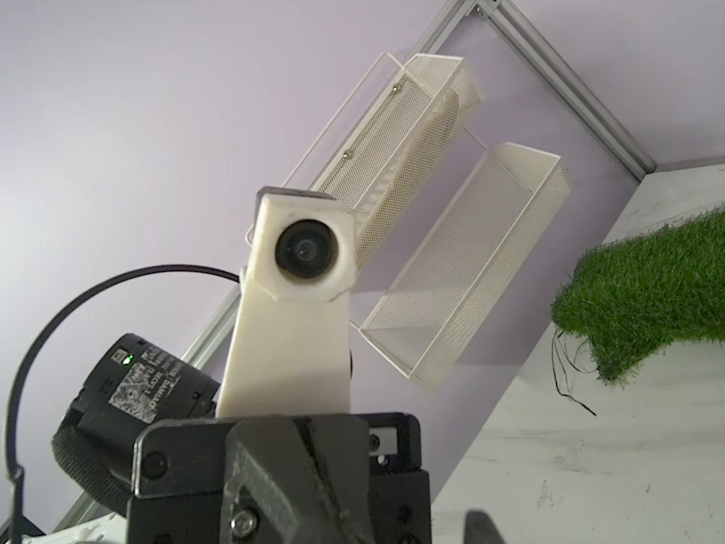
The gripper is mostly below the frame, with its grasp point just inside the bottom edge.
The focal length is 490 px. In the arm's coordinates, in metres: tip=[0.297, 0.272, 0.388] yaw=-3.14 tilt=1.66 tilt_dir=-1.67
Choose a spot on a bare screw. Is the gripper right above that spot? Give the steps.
Bare screw: at (245, 518)
Spot straight below the gripper: below the image
Offset right in the image ~ -0.051 m
Offset up in the image ~ 0.036 m
Image right, in the arm's axes = (cos(yaw), sin(yaw)) = (cos(-3.14), sin(-3.14)) = (-1.000, -0.002)
Image up, in the arm's axes = (-sin(yaw), cos(yaw)) = (0.002, -1.000)
Move = offset right * image right + offset up * image up = -0.051 * (-1.000, -0.002) + 0.036 * (0.002, -1.000) = (0.051, -0.036) m
New position = tip + move = (0.297, 0.272) + (0.051, -0.036) = (0.348, 0.236) m
Distance to move = sqrt(0.051**2 + (-0.036)**2) = 0.062 m
Lined up (within 0.02 m)? 0.062 >= 0.02, so no
